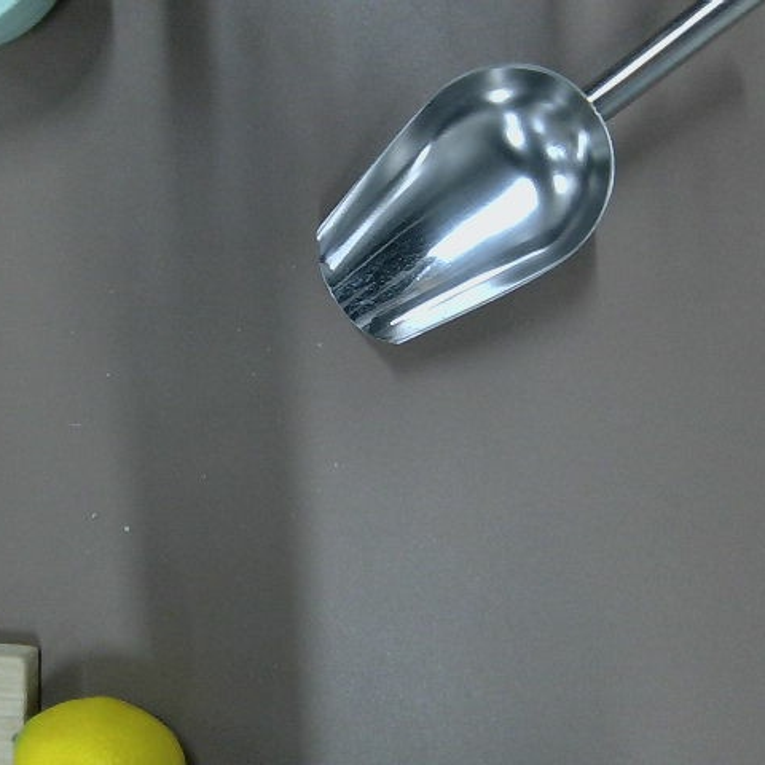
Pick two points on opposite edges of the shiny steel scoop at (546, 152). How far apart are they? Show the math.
Actual size ≈ 8.9 cm
Endpoints: (462, 76), (606, 206)
Size in pixels = sqrt((606 - 462)^2 + (206 - 76)^2) = 194 px
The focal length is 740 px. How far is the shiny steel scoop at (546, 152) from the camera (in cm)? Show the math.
Distance = focal length * actual size / size in pixels = 740 * 8.9 / 194 = 33.9 cm
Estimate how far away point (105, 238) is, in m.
0.394
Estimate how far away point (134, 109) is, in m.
0.392
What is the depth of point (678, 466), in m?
0.370
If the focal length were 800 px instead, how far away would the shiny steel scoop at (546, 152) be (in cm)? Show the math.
Distance = focal length * actual size / size in pixels = 800 * 8.9 / 194 = 36.7 cm
